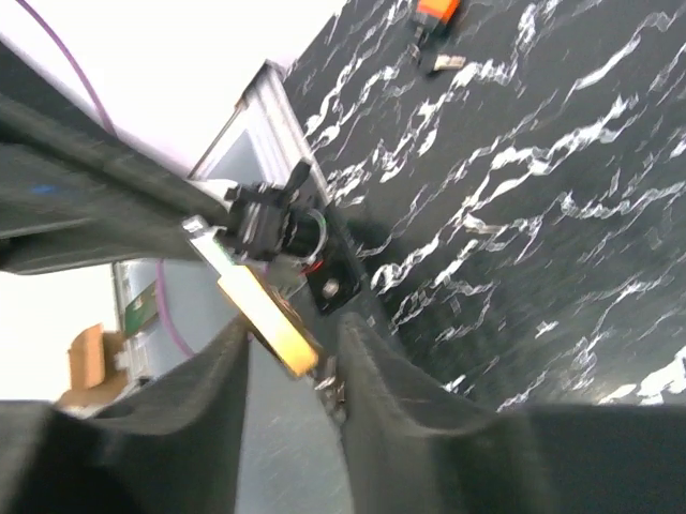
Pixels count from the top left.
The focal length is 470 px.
How far is the lock at <270, 311> from where the picture was taken? Measure in cm. -> 12.2 centimetres
Find the real distance, not the image one, between the lock at <270, 311> and point <255, 472>. Measure in cm. -> 54.9 centimetres
distance from camera to point <434, 254>? Measure in cm. -> 48.0 centimetres
Compute the depth difference, point <161, 298> minus point <309, 426>. Measure in cm. -> 27.2 centimetres
What's the distance from my viewpoint to point <300, 280>? Measure in cm. -> 59.7 centimetres
distance point <434, 254> and point <300, 280>
Measure in cm. -> 19.1 centimetres
